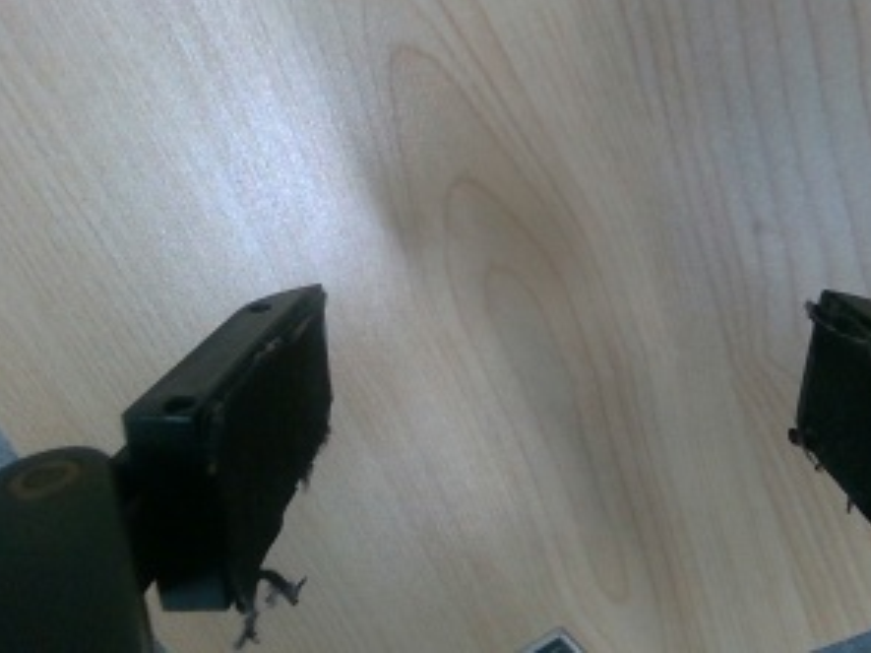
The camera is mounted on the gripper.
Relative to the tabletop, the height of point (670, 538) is 0.0 in.
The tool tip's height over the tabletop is 1.5 in.
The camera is 5.6 in above the tabletop.
